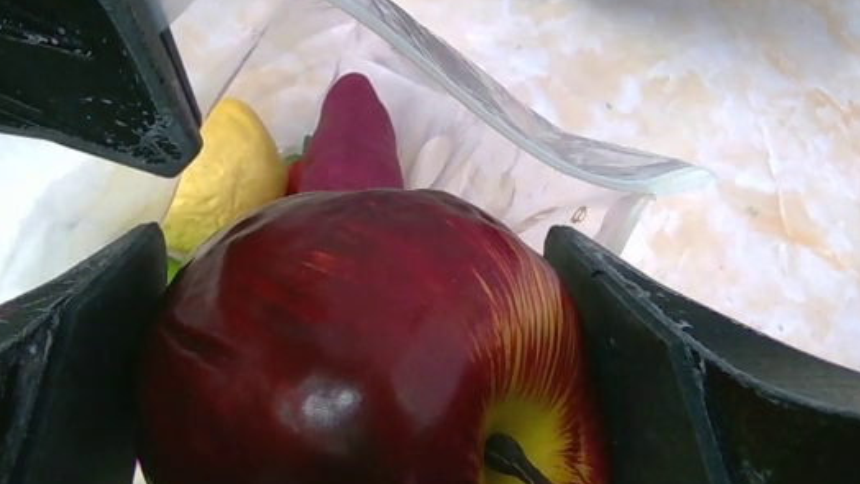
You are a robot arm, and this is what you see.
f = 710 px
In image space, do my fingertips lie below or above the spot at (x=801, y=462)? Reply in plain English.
In the picture, the fingertips are above the spot at (x=801, y=462).
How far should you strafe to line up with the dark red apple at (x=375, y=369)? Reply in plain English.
For the fingers to line up with the dark red apple at (x=375, y=369), the hand should shift 0.3 cm right.
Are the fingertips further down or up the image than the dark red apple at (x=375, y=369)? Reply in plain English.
The fingertips are further up in the image.
